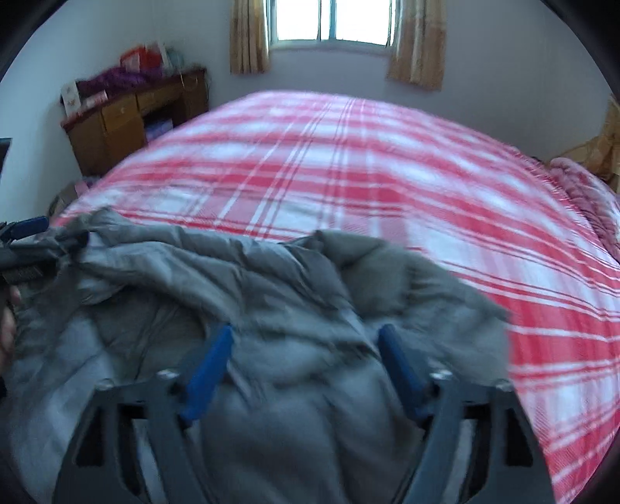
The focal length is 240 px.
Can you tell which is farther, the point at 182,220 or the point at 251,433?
the point at 182,220

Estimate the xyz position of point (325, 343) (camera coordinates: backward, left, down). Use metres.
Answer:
(-0.130, -0.013, 0.046)

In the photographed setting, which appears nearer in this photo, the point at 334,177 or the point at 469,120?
the point at 334,177

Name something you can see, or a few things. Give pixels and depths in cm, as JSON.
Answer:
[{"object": "jacket", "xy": [271, 302], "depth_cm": 14.5}, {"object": "plaid bed", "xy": [348, 163], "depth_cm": 30.8}]

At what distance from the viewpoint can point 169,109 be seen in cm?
125.4

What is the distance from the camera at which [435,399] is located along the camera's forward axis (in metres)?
0.060

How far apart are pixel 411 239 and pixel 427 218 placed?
0.164ft

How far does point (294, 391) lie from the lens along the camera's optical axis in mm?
114

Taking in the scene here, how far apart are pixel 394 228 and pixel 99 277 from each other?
26.0 cm

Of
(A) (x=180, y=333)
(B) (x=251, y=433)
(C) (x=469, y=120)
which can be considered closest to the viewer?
(B) (x=251, y=433)

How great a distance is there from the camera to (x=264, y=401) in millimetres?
109

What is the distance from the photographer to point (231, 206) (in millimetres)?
234

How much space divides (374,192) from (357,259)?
132mm

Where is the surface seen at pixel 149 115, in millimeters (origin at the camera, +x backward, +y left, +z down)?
(-1084, 1000, -965)

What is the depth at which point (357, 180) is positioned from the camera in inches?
10.91

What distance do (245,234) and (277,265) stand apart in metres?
0.068

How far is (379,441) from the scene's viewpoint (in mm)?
93

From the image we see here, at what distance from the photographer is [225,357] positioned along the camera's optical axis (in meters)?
0.097
